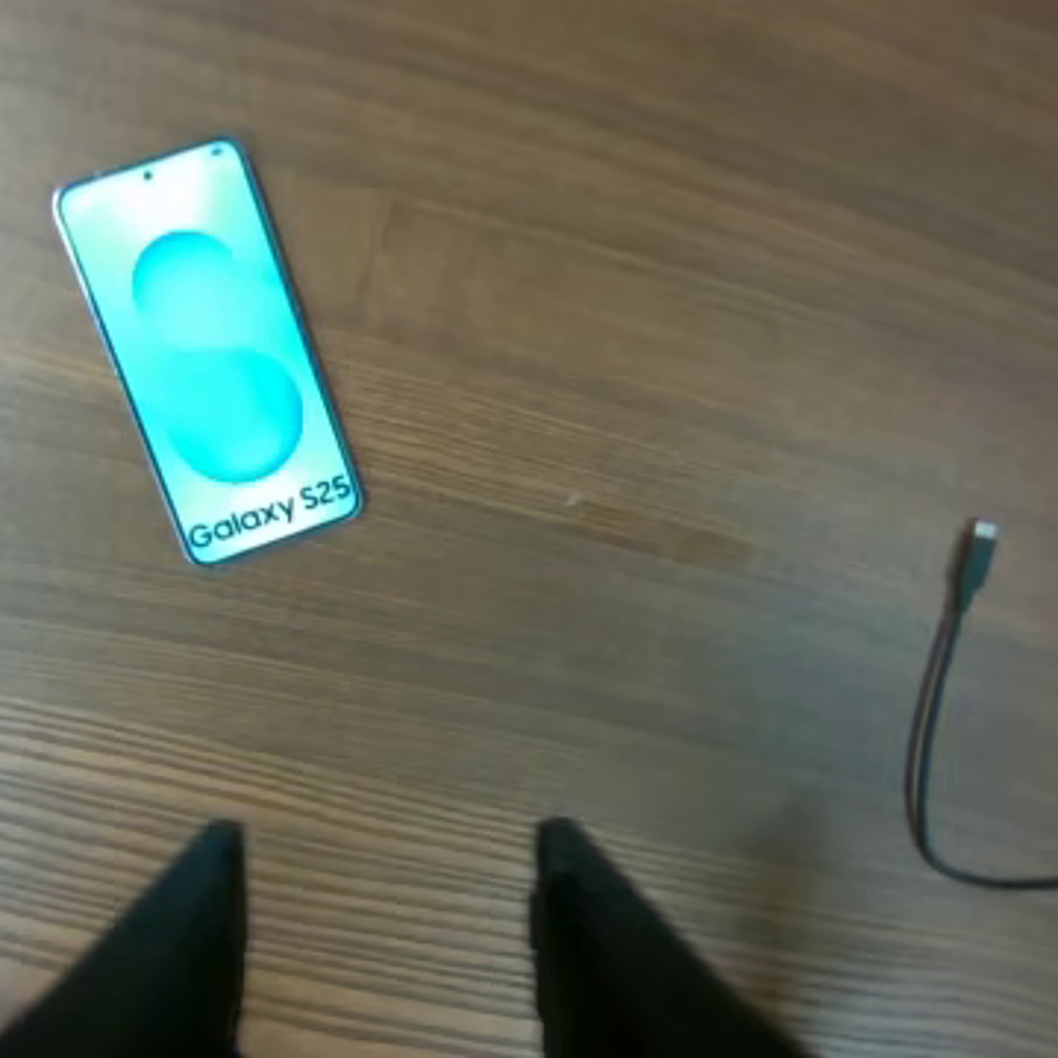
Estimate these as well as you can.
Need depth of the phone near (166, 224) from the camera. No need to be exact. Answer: Roughly 34 cm
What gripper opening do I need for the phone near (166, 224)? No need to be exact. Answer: Roughly 7 cm
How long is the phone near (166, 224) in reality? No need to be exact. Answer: Roughly 14 cm
